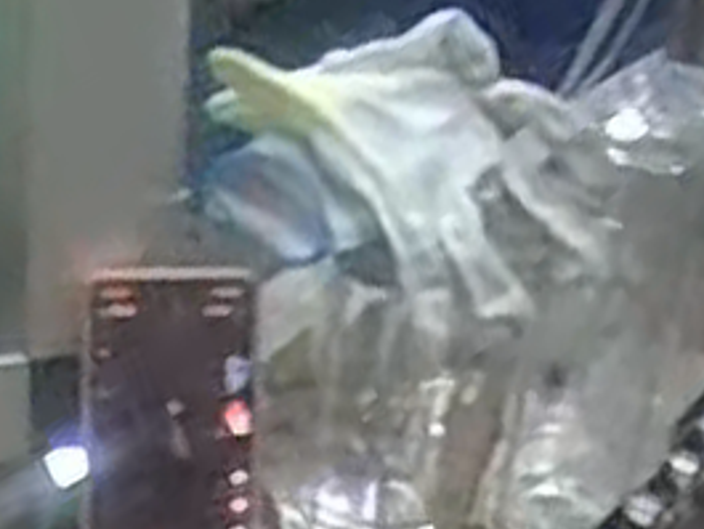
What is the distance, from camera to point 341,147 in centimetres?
83.3

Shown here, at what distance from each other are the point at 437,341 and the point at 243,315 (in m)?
0.09

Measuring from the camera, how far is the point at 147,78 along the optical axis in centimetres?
86.8

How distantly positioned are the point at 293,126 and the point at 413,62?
0.215 feet

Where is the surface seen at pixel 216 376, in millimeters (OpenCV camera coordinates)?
(-59, 49, 838)

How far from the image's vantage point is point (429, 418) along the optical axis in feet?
3.33

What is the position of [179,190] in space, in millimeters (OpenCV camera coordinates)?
(-82, -35, 918)

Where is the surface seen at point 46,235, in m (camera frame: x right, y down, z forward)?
(-0.132, -0.012, 0.832)

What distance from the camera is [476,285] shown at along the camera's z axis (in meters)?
0.80

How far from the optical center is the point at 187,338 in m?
0.83

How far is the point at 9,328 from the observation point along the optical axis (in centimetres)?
83.0

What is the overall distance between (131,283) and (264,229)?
0.06 metres

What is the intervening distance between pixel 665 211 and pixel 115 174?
1.227 ft

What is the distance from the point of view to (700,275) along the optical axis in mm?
1153

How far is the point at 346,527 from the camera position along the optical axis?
3.204 feet

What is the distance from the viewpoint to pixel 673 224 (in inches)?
43.45
